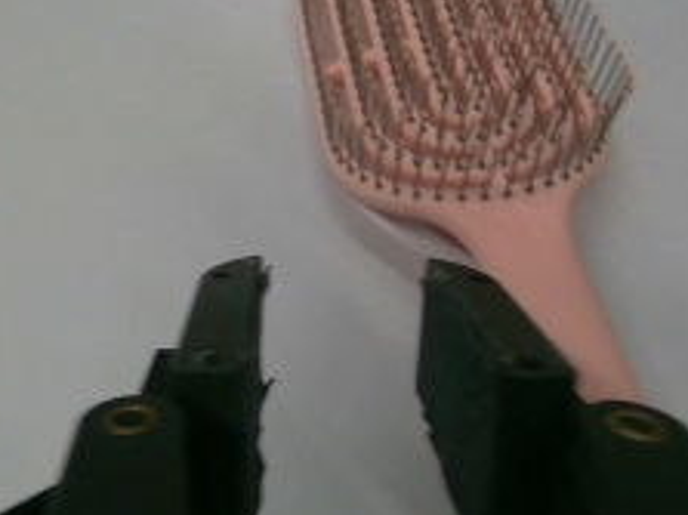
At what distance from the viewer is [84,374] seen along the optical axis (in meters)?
0.151

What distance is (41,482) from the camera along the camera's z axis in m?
0.139

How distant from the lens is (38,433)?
14.4 centimetres

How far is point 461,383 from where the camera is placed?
0.280 ft

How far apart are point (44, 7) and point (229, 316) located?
0.179 metres

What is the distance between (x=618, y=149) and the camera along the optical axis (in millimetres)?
178

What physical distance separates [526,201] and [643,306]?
0.038 meters

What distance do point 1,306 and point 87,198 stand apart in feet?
0.119

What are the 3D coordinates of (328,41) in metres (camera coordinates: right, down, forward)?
(-0.005, -0.060, 0.187)

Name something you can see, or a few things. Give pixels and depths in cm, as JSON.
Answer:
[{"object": "brush handle", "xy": [553, 276], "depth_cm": 13.6}]

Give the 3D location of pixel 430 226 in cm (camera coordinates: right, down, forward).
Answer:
(2.1, -0.8, 16.8)

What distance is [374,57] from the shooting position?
0.181 meters

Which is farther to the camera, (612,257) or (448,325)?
(612,257)

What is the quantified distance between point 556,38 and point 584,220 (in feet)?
0.174

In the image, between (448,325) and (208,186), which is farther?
(208,186)

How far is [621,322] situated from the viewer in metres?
0.155

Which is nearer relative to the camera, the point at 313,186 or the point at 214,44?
the point at 313,186

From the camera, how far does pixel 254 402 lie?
7.7 centimetres
